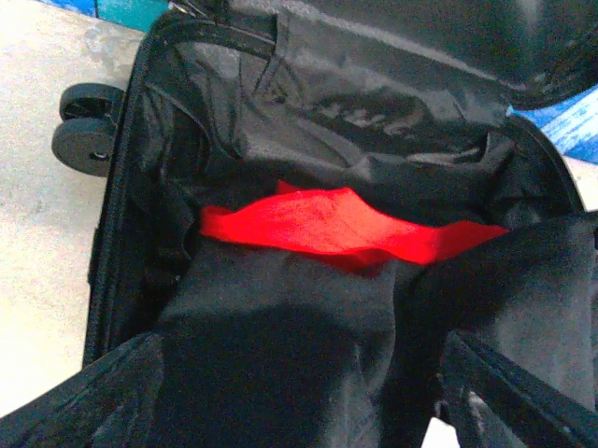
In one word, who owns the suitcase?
Unknown

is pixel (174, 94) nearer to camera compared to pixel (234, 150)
yes

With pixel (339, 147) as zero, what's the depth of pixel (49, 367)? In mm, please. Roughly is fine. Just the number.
-111

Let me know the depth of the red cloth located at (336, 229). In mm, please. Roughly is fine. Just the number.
262

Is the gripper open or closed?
The gripper is open.

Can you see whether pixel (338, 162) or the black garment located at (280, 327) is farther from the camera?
pixel (338, 162)

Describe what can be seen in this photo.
An open black suitcase lies on a pale, speckled surface, with black fabric and a piece of bright red cloth inside it. A dark wheel sticks out on the left side, and blue material shows at the top corners. Two dark, blurry gripper fingers reach in from the bottom edge.

